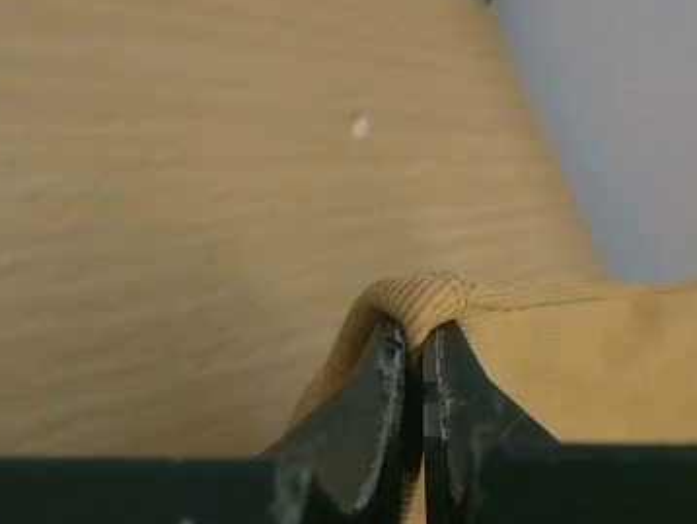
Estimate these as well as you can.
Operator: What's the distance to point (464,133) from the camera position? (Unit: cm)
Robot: 74 cm
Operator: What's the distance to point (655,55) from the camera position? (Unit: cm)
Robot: 81 cm
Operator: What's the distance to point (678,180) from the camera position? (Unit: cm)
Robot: 80 cm
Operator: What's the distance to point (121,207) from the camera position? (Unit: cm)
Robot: 47 cm
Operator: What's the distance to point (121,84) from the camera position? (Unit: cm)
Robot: 50 cm
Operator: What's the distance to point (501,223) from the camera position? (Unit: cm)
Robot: 72 cm
